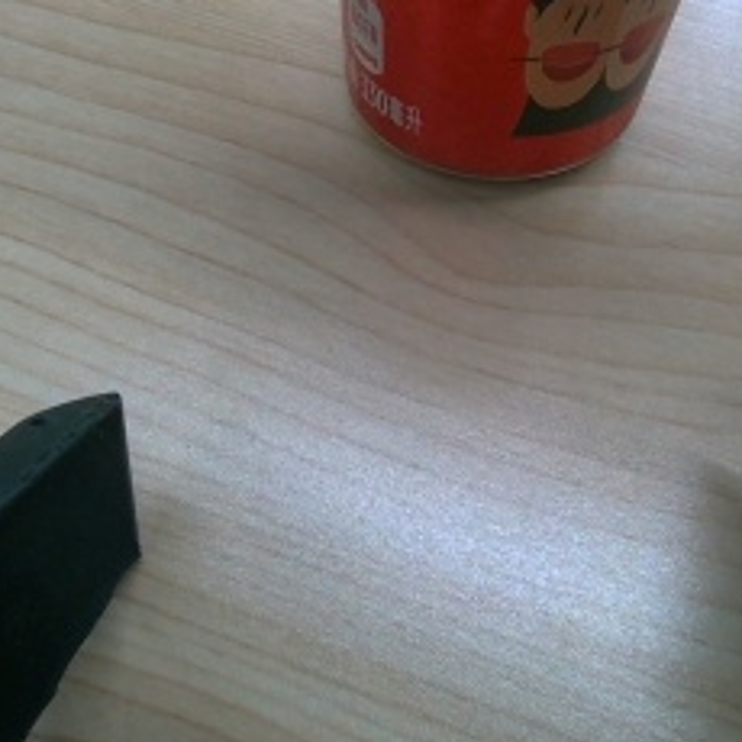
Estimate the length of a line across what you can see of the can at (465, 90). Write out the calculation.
True span: about 5.1 cm
Edges: (350, 90), (643, 90)
Span in the image = 643 - 350 = 293 px
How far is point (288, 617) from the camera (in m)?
0.095
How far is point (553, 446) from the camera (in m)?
0.106
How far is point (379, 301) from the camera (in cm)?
11.8
